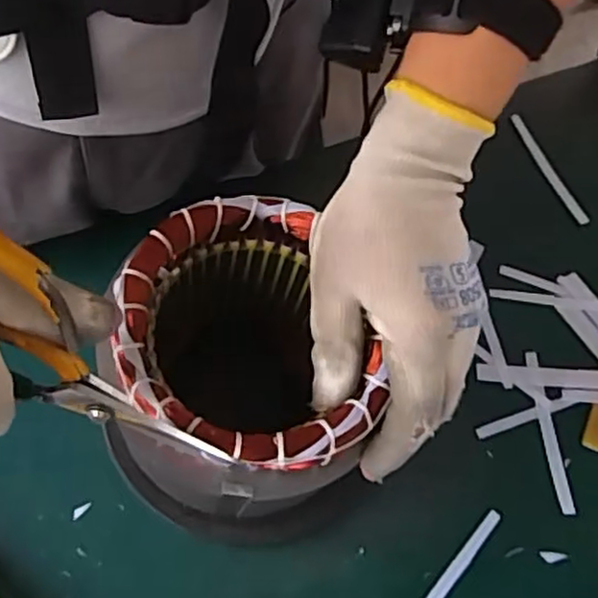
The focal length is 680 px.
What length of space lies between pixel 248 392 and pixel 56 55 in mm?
261

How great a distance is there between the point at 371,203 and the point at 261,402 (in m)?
0.22

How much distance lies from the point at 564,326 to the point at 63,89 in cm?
39.4

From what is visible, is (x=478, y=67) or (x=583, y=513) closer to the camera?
(x=478, y=67)

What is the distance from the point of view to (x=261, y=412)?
47.7 centimetres

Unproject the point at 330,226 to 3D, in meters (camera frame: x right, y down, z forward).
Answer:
(0.012, -0.034, 0.313)

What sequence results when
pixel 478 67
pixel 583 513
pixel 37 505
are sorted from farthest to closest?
pixel 583 513 > pixel 37 505 > pixel 478 67

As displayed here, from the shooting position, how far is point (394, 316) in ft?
0.99

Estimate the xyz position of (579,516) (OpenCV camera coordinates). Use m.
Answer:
(0.176, 0.140, 0.482)

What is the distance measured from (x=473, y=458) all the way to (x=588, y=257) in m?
0.19

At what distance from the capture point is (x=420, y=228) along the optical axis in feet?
1.00

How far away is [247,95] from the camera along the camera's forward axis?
1.249 ft

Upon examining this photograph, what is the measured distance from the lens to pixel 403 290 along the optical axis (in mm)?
299

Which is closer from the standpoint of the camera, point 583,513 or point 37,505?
point 37,505

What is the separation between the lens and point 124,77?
338 mm

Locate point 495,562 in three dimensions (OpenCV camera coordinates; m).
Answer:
(0.120, 0.166, 0.465)

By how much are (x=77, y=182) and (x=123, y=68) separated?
3.52 inches

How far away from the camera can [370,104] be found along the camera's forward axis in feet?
2.09

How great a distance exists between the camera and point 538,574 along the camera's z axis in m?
0.47

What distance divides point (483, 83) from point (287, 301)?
0.17 metres

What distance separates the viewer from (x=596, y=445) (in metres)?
0.50

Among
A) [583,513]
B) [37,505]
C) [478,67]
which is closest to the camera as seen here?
[478,67]

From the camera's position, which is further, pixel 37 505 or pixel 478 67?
pixel 37 505
